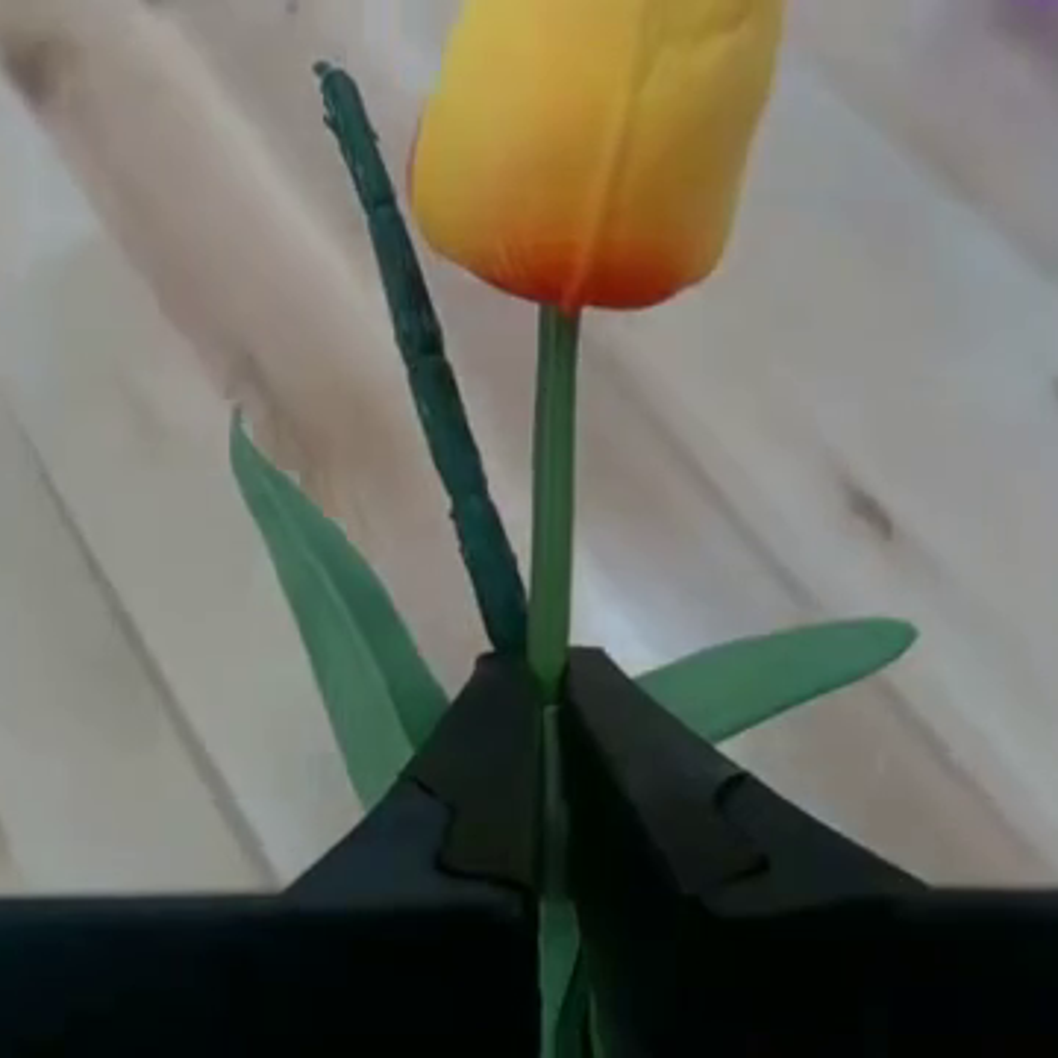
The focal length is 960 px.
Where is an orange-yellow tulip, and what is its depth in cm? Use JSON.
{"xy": [601, 92], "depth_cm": 8.4}
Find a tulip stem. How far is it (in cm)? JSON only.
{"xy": [553, 398], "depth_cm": 10.2}
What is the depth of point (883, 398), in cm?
21.5
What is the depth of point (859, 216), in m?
0.232
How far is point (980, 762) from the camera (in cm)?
18.7
